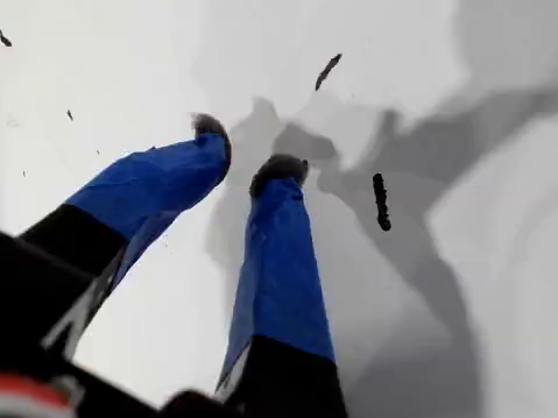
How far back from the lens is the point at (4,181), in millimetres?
approx. 256 millimetres

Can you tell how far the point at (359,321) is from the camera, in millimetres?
approx. 192 millimetres

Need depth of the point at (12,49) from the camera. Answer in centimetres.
approx. 23.7 centimetres

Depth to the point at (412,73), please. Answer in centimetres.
approx. 17.0 centimetres

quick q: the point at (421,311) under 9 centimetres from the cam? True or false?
false

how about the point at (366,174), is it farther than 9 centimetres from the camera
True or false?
true

